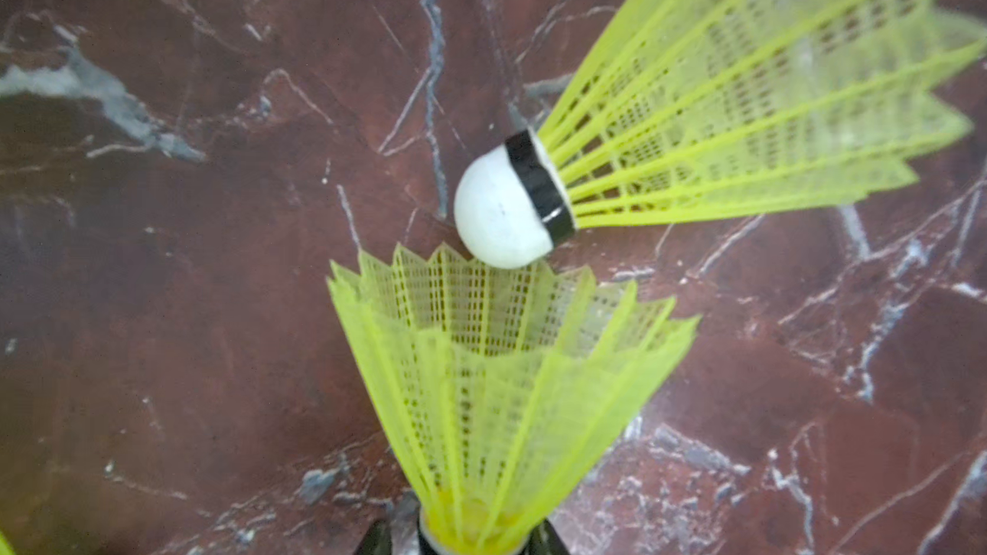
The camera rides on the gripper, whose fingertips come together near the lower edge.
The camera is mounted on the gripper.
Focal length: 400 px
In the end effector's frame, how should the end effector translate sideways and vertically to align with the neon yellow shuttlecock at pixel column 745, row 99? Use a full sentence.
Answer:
The alignment correction needed for the neon yellow shuttlecock at pixel column 745, row 99 in the end effector's frame is 46 millimeters right and 88 millimeters up.
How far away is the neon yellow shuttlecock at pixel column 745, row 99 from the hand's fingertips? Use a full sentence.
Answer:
The distance from the fingertips to the neon yellow shuttlecock at pixel column 745, row 99 is 100 millimeters.
